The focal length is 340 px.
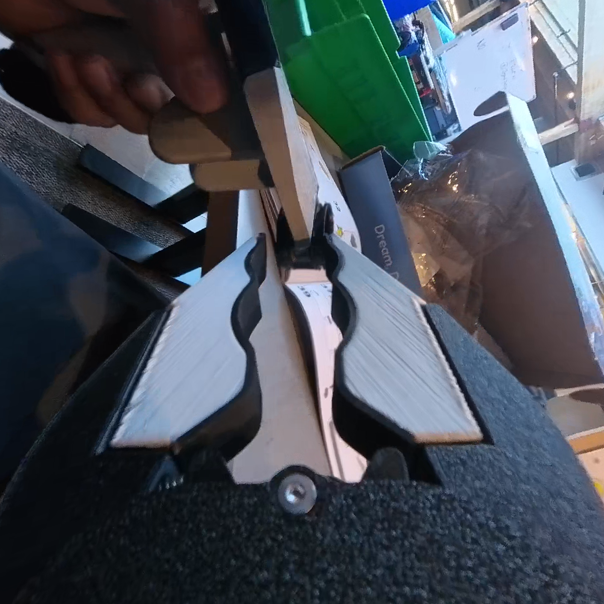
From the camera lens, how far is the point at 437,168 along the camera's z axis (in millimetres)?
392

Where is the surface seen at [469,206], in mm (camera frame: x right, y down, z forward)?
(198, -115, 398)

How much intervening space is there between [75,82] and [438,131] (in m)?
2.626

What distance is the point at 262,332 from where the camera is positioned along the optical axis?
0.219m

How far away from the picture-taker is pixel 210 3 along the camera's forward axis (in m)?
0.118

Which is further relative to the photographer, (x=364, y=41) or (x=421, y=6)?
(x=421, y=6)

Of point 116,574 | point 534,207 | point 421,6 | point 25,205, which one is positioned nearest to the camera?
point 116,574

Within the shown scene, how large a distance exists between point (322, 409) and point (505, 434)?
0.187 meters

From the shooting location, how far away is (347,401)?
0.240 ft

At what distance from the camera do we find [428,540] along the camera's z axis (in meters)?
0.050

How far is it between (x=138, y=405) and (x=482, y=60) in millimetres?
3433

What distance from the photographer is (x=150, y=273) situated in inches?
37.89

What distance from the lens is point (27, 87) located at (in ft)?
0.475

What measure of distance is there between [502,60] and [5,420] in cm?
349.3

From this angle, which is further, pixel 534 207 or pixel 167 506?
pixel 534 207

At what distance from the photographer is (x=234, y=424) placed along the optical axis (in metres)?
0.071

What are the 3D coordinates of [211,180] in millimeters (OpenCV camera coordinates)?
(-47, -64, 174)

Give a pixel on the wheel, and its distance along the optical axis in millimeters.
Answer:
[303,254], 140 millimeters
